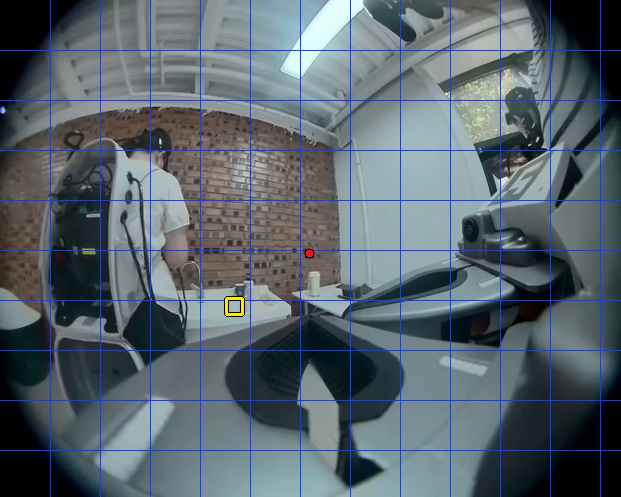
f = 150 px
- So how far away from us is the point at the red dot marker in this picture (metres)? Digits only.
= 1.55
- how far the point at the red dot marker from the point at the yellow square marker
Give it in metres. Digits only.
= 0.91
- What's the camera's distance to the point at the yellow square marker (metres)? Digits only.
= 0.82
